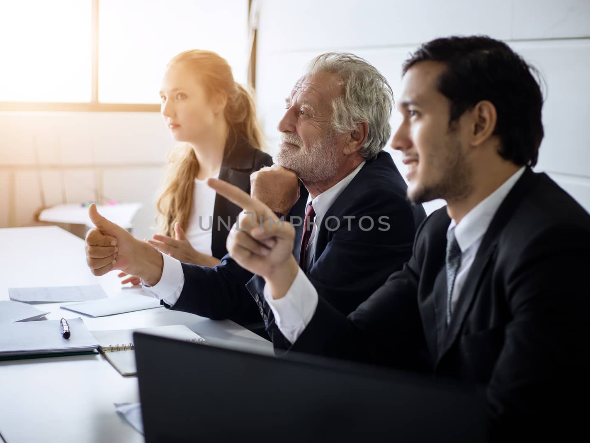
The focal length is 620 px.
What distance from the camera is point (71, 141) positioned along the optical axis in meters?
4.16

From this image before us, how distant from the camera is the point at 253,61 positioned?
16.3 ft

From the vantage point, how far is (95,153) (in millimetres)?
4238

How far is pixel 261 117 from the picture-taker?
4.88 metres

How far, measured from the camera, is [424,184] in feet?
3.70

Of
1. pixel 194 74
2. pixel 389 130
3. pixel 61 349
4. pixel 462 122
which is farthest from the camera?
pixel 194 74

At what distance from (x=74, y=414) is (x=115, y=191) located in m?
3.47

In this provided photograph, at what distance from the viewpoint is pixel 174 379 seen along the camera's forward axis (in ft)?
2.21

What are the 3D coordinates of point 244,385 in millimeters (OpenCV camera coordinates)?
(-52, 168, 636)

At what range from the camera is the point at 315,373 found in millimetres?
604

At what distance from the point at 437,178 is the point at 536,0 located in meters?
1.27

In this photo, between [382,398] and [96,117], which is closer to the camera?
[382,398]

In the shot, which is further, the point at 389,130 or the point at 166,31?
the point at 166,31

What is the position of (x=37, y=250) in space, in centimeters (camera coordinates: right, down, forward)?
(-101, 11, 243)

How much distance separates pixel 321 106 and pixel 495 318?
0.99 meters

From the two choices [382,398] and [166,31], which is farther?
[166,31]

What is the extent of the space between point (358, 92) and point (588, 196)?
78 cm

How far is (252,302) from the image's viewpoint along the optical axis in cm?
175

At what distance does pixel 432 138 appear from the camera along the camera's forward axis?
1.11 m

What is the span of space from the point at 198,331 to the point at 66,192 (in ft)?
9.85

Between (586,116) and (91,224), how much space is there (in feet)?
8.60

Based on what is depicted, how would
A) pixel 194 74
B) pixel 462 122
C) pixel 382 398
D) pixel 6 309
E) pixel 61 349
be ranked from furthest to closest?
pixel 194 74 → pixel 6 309 → pixel 61 349 → pixel 462 122 → pixel 382 398

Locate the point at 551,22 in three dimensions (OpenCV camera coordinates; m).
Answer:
(0.83, -0.64, 2.00)
